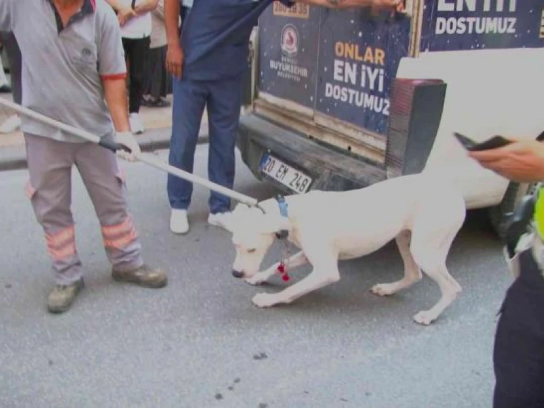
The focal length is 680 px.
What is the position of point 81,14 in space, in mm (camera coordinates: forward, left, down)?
(3137, 882, -876)

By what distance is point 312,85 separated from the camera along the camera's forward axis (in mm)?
4215

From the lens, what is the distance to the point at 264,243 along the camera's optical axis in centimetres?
329

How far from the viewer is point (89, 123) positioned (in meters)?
3.36

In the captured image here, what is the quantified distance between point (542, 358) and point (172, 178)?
3131 mm

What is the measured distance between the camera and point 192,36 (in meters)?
4.12

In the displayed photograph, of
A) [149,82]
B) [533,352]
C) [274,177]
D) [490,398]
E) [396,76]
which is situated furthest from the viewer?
[149,82]

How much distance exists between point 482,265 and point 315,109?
138 centimetres

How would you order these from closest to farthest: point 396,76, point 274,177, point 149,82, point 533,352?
point 533,352, point 396,76, point 274,177, point 149,82

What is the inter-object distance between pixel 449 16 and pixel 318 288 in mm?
1530

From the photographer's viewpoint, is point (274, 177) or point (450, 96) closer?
point (450, 96)

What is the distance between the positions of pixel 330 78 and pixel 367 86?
1.10 ft

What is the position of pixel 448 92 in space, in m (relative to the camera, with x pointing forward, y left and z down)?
(3.50, -0.90, -0.57)

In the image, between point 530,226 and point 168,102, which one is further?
point 168,102

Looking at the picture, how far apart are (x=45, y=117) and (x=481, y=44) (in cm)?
224

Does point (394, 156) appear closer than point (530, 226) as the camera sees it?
No

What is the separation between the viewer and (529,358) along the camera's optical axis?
186 cm

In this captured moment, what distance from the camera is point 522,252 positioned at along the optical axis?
194 centimetres

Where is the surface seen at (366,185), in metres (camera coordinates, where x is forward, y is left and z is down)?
(3.67, -0.51, -0.10)

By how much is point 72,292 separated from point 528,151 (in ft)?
8.64

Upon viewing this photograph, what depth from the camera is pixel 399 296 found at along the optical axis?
374 centimetres

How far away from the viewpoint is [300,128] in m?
4.42

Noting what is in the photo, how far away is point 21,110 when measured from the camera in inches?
122
